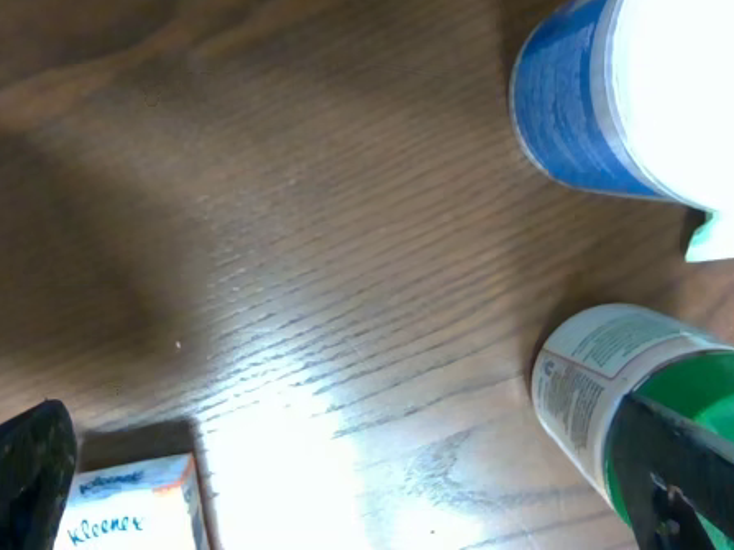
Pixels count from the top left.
gap between jaw tips and the package near (x=132, y=511)?
14.1 cm
